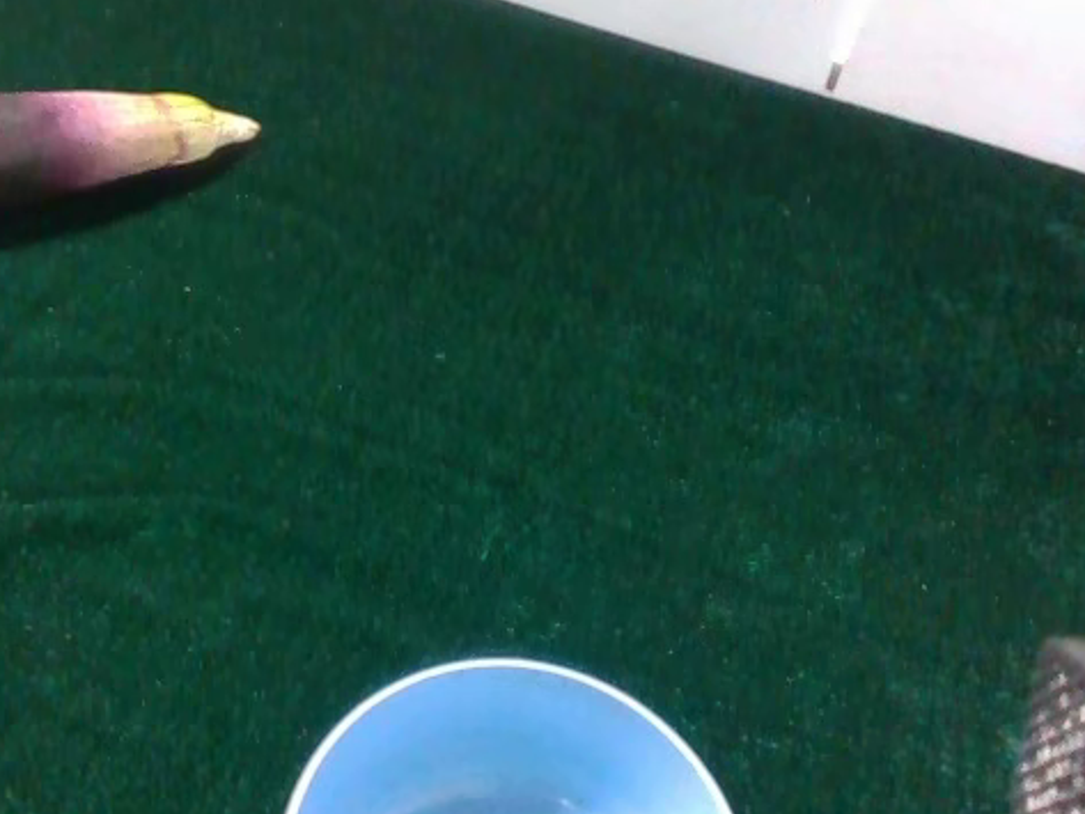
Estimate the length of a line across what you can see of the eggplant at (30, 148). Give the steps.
Actual span ≈ 4.1 cm
Opposite edges: (25, 93), (36, 200)
Apparent span = √((36 − 25)² + (200 − 93)²) = 108 px
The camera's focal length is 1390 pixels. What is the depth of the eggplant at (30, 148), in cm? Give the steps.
Depth = focal length × actual span / apparent span = 1390 × 4.1 / 108 = 52.8 cm
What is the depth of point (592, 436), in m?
0.506
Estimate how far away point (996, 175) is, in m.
0.633
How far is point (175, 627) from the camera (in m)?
0.436
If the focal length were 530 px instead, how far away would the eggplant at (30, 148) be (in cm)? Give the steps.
Depth = focal length × actual span / apparent span = 530 × 4.1 / 108 = 20.1 cm
